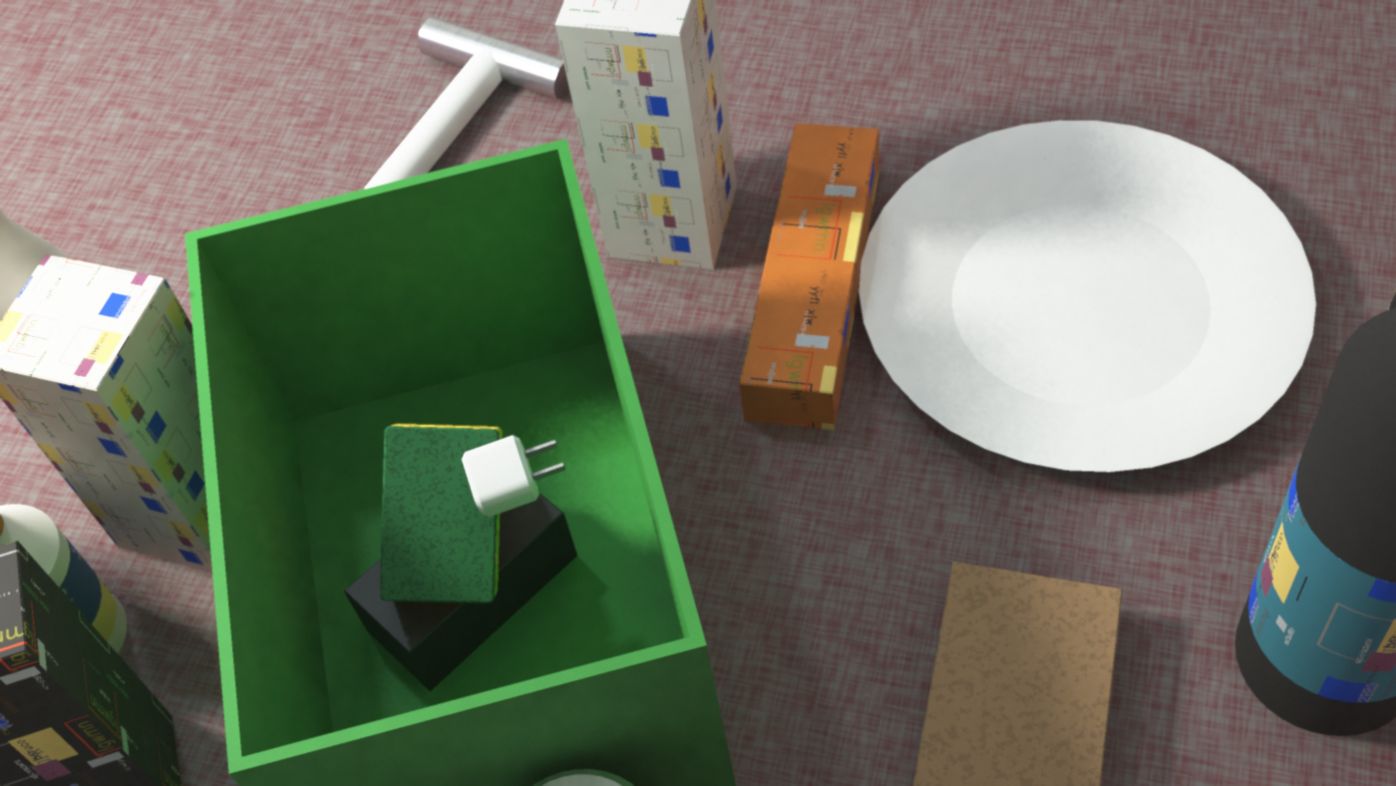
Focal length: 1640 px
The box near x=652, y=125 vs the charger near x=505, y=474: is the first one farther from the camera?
yes
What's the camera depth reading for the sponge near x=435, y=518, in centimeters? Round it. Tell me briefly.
Around 81 centimeters.
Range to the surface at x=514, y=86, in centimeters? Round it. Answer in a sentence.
The camera is 112 centimeters from the surface at x=514, y=86.
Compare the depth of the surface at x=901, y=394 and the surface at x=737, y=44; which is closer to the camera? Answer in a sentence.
The surface at x=901, y=394 is the nearer one.
